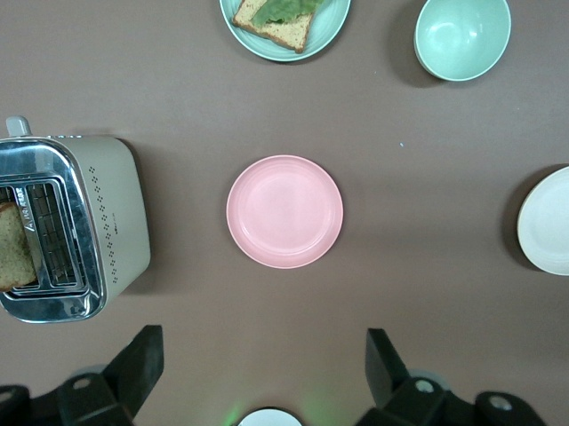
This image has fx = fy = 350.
Estimate how far from the lens the flat round pale pink plate is. In metres, please. (Use 'NOT_FOUND' if it's out of view.) Answer: 0.611 meters
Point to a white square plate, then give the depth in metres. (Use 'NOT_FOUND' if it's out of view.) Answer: NOT_FOUND
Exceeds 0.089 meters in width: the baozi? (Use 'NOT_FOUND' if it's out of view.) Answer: NOT_FOUND
